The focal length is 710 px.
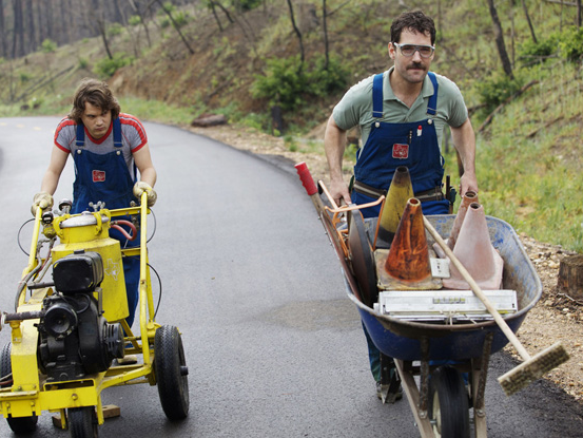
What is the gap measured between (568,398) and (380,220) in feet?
5.53

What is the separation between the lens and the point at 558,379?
463 cm

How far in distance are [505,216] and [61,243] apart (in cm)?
624

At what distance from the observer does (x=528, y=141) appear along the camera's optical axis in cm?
1297

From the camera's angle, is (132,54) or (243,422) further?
(132,54)

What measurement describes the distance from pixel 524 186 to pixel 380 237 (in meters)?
7.63

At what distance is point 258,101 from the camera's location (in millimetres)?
24597

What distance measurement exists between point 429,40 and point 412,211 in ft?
4.23

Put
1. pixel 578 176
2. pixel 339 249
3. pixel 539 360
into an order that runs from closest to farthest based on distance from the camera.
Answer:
1. pixel 539 360
2. pixel 339 249
3. pixel 578 176

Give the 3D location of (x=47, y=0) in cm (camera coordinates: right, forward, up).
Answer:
(-2599, 7562, 2330)

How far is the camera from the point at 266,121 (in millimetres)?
23507

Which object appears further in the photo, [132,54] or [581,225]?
[132,54]

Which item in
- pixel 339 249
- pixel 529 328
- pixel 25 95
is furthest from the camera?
pixel 25 95

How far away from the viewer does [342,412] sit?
4340mm

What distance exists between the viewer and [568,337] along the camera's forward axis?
5.25m

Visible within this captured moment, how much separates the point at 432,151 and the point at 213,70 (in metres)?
26.0

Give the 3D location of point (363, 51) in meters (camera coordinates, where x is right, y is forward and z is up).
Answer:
(2.65, 26.32, 6.19)

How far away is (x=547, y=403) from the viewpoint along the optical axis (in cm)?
428

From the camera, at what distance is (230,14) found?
33560 mm

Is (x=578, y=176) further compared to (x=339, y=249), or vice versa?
(x=578, y=176)

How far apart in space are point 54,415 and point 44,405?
1.02 metres

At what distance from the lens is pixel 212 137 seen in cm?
2000

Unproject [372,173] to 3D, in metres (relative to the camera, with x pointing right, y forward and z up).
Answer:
(0.50, 4.41, 0.28)
